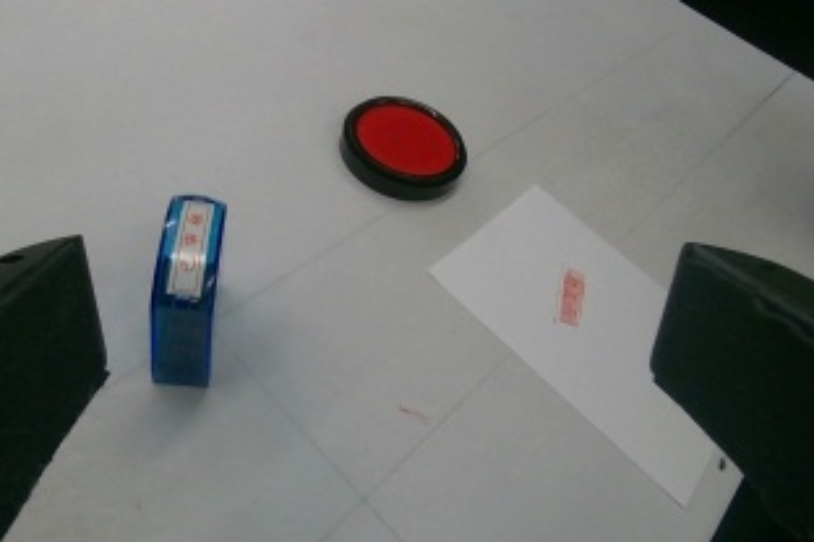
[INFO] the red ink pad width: 0.07 meters
